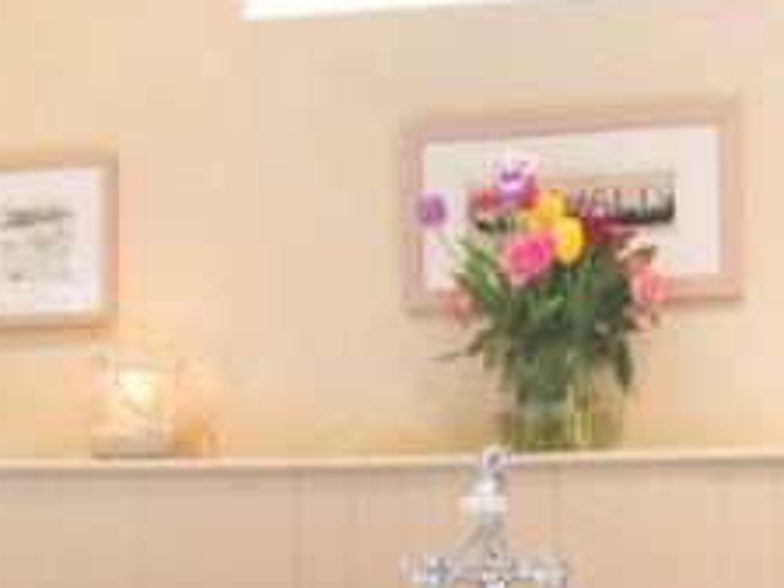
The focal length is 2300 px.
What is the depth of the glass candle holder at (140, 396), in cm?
410.5
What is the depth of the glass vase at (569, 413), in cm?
388.9
